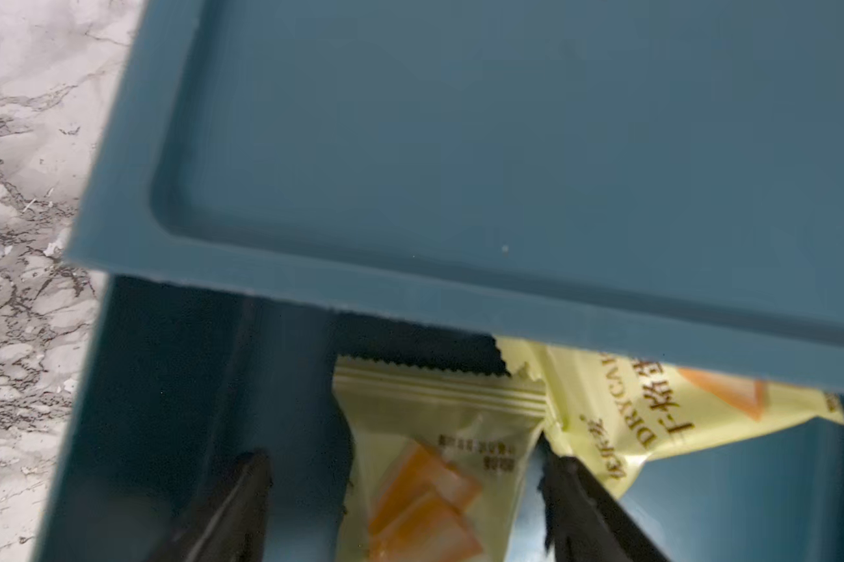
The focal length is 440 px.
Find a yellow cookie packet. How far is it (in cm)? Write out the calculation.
Location: (445, 430)
Edge pixels: (348, 484), (520, 491)
Apparent size = √((520 - 348)² + (491 - 484)²) = 172 px
Real size ≈ 4.1 cm
Distance = focal length × real size / apparent size = 440 × 4.1 / 172 = 10.5 cm
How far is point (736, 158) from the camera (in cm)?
7.2
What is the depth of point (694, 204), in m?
0.070
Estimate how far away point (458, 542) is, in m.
0.102
